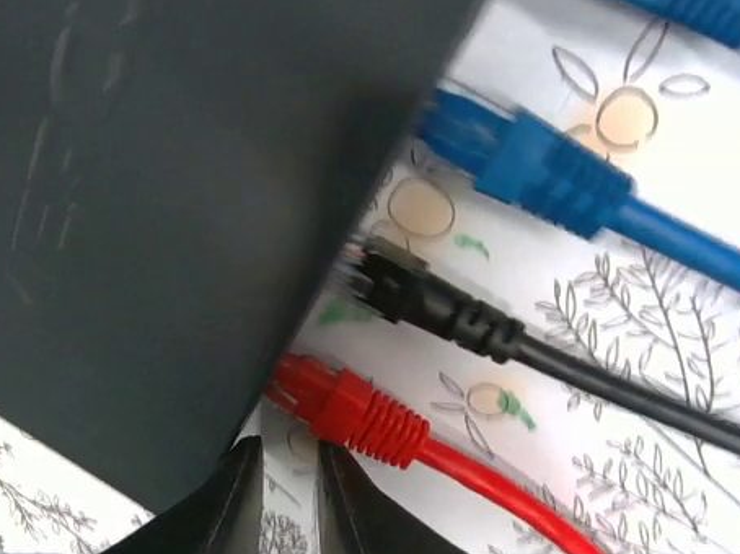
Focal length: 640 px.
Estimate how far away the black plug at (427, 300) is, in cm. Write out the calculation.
Actual size ~ 3.5 cm
Opposite edges: (356, 262), (518, 350)
Apparent size = sqrt((518 - 356)**2 + (350 - 262)**2) = 184 px
Distance from the camera = focal length * actual size / apparent size = 640 * 3.5 / 184 = 12.2 cm
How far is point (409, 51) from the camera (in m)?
0.092
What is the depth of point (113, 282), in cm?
11.8
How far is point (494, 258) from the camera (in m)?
0.121
